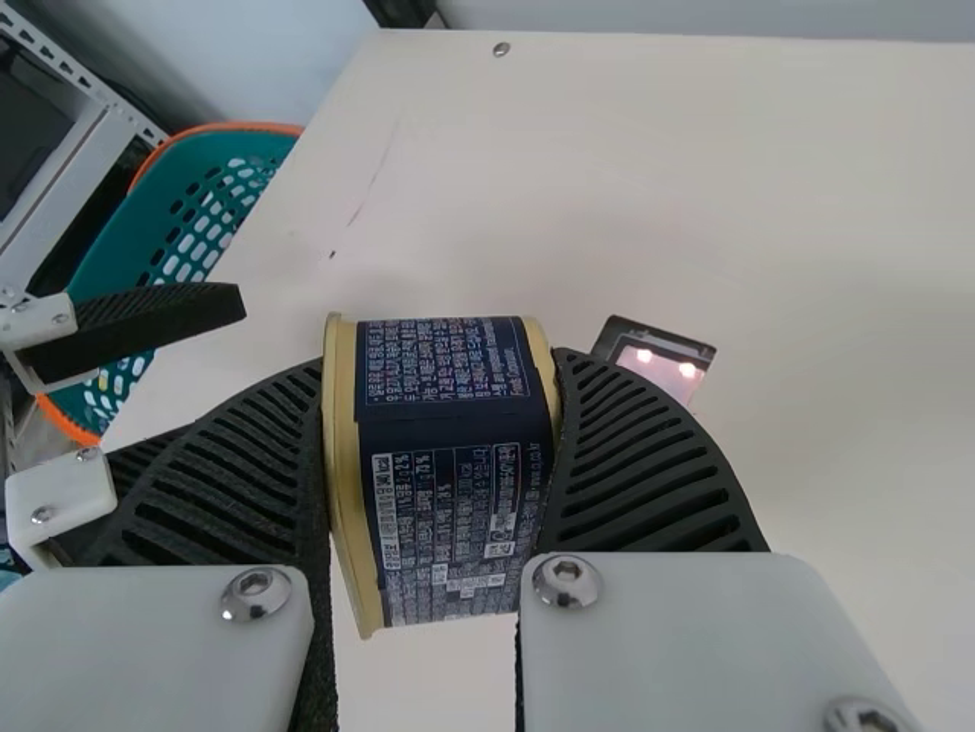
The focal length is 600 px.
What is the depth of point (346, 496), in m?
0.10
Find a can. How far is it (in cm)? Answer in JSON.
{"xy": [442, 412], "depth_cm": 10.7}
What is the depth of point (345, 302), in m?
0.44
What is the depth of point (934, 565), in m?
0.23
